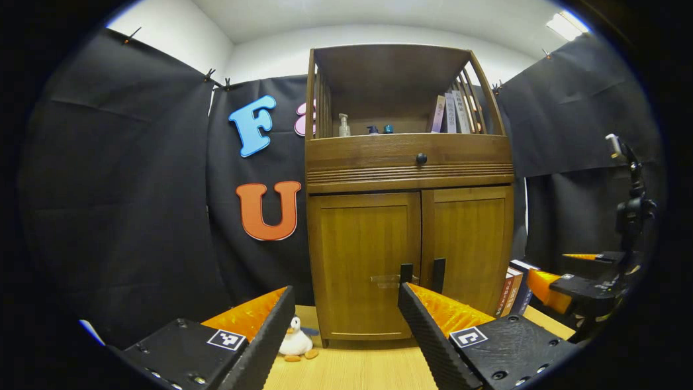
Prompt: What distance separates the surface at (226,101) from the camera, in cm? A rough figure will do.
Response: 91

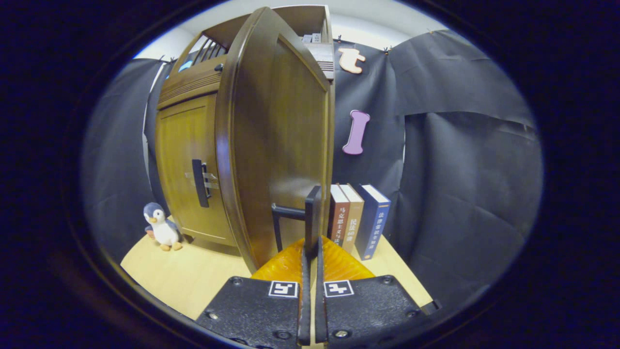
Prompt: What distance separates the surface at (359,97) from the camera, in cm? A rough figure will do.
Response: 79

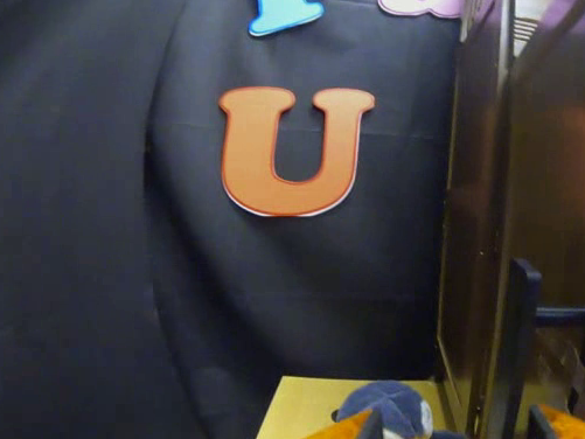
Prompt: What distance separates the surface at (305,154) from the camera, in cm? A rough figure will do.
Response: 75

